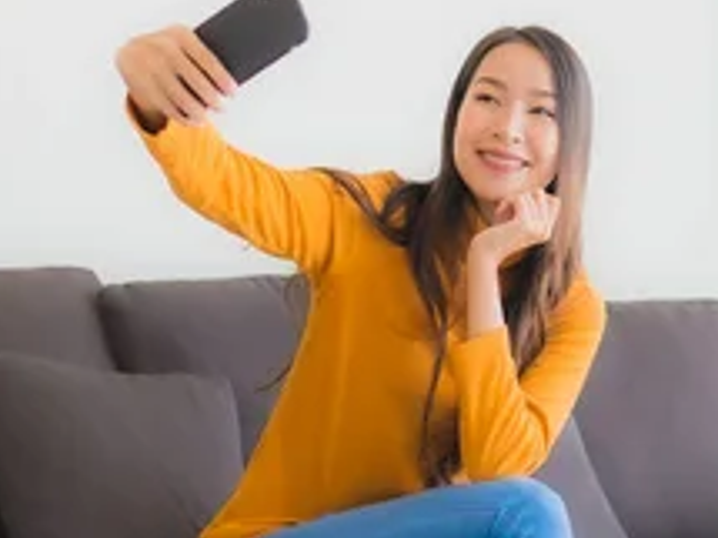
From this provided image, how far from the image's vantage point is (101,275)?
408 cm

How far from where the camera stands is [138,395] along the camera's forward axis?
11.6 feet

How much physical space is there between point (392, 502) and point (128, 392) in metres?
0.57

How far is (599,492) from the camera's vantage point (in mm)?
3842

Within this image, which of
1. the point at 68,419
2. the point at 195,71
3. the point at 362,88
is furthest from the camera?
the point at 362,88

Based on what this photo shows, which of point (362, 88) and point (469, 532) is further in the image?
point (362, 88)

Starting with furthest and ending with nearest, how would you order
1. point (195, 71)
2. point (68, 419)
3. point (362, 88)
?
point (362, 88) → point (68, 419) → point (195, 71)

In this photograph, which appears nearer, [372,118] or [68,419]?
[68,419]

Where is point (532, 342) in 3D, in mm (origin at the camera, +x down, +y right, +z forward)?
(91, 215, 3236)

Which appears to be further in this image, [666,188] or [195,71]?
[666,188]

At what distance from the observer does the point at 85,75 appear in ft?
13.3

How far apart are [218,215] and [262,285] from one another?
81cm

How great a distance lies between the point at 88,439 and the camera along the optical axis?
11.3ft

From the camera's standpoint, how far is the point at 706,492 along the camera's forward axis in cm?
399

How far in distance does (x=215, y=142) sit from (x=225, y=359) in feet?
2.63

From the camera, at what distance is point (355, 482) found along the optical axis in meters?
3.18

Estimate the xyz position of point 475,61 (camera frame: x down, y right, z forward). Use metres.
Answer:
(-0.26, 0.14, 3.24)

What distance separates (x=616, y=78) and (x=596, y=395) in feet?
2.28

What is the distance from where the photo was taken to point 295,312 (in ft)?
12.3

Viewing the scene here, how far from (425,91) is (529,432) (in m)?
1.24

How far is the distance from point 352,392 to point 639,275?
1367mm

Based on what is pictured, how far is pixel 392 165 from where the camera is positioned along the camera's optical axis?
167 inches

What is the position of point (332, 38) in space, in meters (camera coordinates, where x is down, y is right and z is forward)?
(-0.37, -0.04, 4.22)
